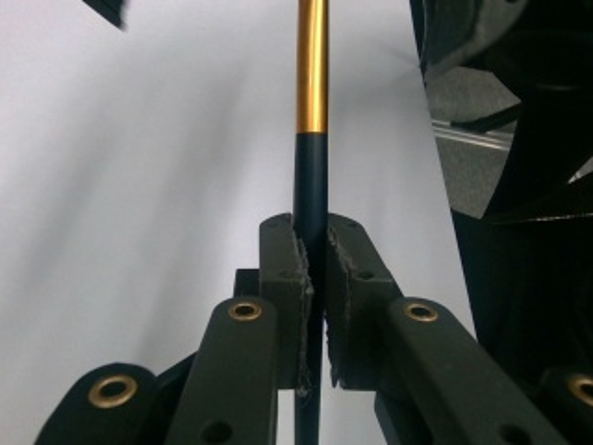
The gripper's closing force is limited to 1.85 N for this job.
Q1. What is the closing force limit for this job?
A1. 1.85 N

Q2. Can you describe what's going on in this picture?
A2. A black robotic gripper with brass-coloured rings at its joints has its two jaws on either side of a slim stick that is part dark and part gold. Behind it is a plain white surface with soft shadows. On the right, past the edge of that surface, there are dark shapes and a patch of grey floor.

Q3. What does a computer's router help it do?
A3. Connect to a network or the internet

Q4. Of the point at [312, 112] and the spot at [345, 39], which lies nearer to the camera?
A4. the point at [312, 112]

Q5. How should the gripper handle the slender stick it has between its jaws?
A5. Hold it with a gentle, even squeeze so it doesn't slip or get scratched.

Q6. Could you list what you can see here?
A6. A black two-jaw gripper, a slim stick, a white surface, some dark shapes and a bit of grey floor.

